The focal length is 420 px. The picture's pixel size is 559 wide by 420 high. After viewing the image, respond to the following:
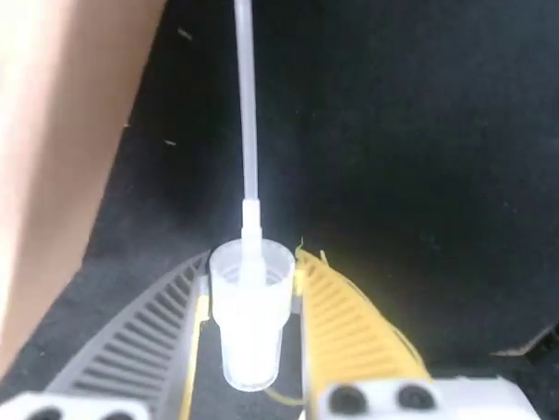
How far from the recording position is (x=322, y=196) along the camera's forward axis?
5.23 inches

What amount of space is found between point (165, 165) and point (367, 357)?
82 millimetres

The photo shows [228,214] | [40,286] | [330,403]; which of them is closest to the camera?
[330,403]

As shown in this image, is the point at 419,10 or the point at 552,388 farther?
the point at 552,388

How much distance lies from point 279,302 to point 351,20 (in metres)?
0.079

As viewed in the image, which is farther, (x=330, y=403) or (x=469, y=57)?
(x=469, y=57)

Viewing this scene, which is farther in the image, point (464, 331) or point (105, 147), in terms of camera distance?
point (464, 331)

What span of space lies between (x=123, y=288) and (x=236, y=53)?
8.8 cm

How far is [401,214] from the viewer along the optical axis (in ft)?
0.438

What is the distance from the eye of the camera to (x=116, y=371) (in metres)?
0.084

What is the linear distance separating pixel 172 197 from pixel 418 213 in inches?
3.09

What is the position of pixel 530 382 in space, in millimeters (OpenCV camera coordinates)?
(92, 63, 156)

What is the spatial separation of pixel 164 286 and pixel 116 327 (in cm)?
1.8

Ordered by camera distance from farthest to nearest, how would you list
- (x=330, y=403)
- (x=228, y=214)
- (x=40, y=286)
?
(x=228, y=214), (x=40, y=286), (x=330, y=403)

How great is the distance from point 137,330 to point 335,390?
0.149 ft

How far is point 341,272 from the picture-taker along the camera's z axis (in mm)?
141

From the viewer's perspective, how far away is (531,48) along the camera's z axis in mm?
115

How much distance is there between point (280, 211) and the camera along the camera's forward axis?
13.5 cm

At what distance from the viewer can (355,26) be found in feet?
0.378

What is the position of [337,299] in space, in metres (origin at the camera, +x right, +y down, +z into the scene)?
(0.015, 0.023, 0.108)

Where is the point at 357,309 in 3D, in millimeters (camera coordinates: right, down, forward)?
(19, 24, 104)

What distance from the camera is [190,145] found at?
12.9cm

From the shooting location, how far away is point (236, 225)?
0.137 metres
